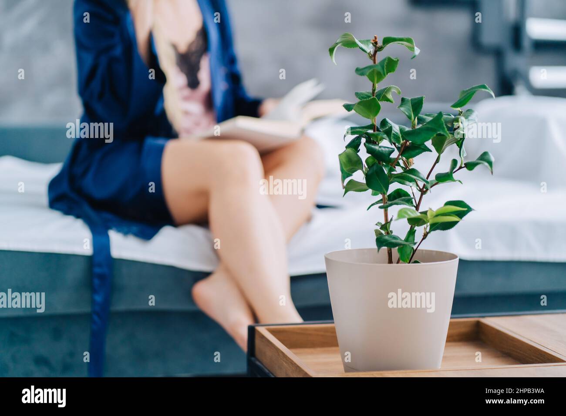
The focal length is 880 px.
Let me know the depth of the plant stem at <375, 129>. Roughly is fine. 1.0 metres
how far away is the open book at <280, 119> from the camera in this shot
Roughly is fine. 1.8 metres
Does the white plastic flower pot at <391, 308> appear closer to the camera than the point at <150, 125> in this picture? yes
